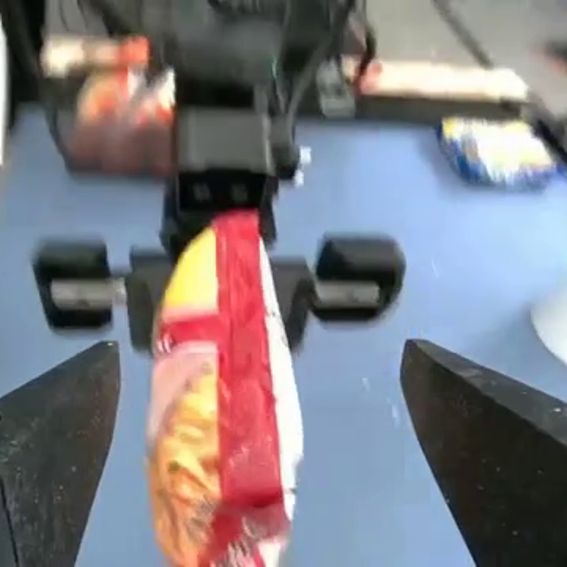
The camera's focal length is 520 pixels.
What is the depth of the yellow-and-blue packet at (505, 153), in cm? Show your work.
Actual size: about 12.9 cm
Endpoints: (445, 150), (553, 157)
Size in pixels = sqrt((553 - 445)^2 + (157 - 150)^2) = 108 px
Depth = focal length * actual size / size in pixels = 520 * 12.9 / 108 = 62.1 cm
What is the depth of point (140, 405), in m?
0.405
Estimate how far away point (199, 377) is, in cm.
12.0
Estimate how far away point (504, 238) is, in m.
0.576
